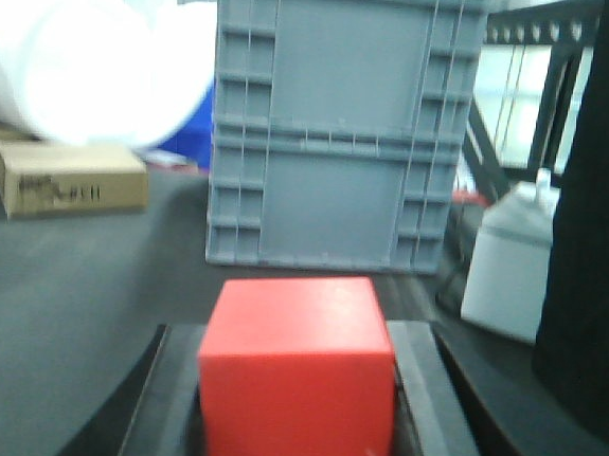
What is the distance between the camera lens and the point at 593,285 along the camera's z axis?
399mm

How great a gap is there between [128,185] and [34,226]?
0.614 feet

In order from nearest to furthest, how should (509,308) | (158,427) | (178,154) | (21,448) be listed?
(158,427)
(21,448)
(509,308)
(178,154)

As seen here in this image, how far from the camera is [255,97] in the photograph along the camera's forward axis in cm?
74.9

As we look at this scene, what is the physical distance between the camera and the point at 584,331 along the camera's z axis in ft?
1.339

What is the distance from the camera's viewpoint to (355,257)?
2.812 feet

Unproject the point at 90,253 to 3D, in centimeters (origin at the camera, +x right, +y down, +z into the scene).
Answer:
(-33.9, 4.0, 82.8)

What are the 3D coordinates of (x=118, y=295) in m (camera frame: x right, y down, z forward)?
(-0.252, 0.092, 0.709)

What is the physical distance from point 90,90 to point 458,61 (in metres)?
0.809

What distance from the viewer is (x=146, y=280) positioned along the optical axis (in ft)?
2.486

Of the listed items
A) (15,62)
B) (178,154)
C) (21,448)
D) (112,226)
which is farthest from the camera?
(178,154)

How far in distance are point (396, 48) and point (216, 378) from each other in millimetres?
729

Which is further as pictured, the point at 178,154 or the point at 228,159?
the point at 178,154

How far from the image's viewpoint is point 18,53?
1055 millimetres

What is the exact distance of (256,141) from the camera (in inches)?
30.33

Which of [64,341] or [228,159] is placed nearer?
[64,341]

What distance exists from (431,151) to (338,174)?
146mm

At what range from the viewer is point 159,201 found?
1.104 m

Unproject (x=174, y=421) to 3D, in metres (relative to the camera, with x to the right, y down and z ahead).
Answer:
(-0.020, 0.030, 0.081)

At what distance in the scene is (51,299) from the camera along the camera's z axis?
2.223 feet

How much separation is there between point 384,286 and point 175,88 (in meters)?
0.792

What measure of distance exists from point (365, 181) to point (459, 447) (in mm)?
748

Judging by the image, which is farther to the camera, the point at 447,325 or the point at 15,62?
the point at 15,62
